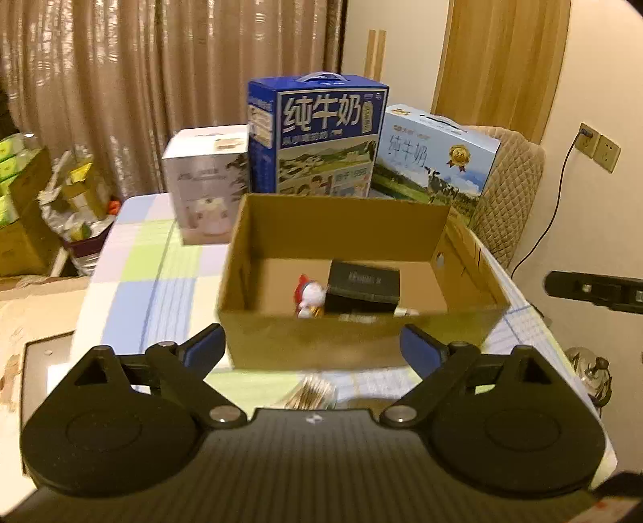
- Give me the depth of pixel (134, 137).
A. 5739 millimetres B. 2689 millimetres C. 1260 millimetres
- C
- Give me the depth of pixel (275, 17).
A. 1013 millimetres B. 698 millimetres C. 481 millimetres D. 332 millimetres
- A
- how far away is pixel (134, 137) from pixel (390, 218)
A. 1420 millimetres B. 705 millimetres C. 496 millimetres D. 1000 millimetres
- A
- From the camera, how far is pixel (335, 122)?
A. 814 millimetres B. 444 millimetres C. 1490 millimetres
- B
- Tell me the distance from the viewpoint to pixel (390, 218).
A. 463 millimetres B. 969 millimetres C. 2024 millimetres
- A
- Am I right that pixel (314, 383) is closer to the camera than pixel (249, 20), or not?
A. Yes B. No
- A
- I want to know how far pixel (226, 199) is from the camera.
A. 469 millimetres B. 280 millimetres C. 1316 millimetres D. 786 millimetres
- A
